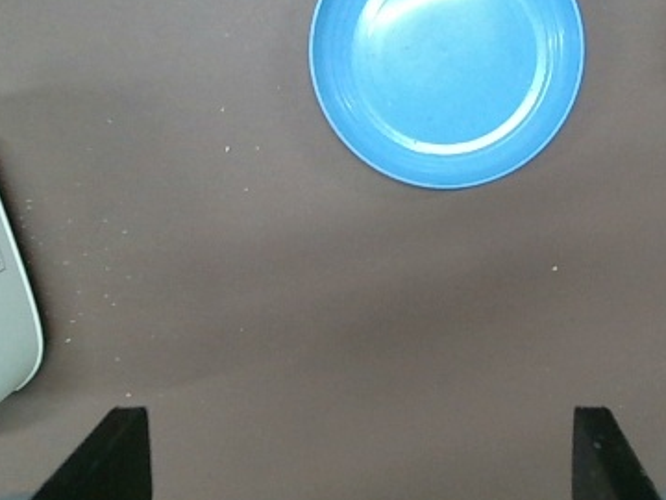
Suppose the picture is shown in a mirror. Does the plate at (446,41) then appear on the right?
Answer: no
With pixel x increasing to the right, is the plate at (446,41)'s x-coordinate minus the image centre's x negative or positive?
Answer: positive
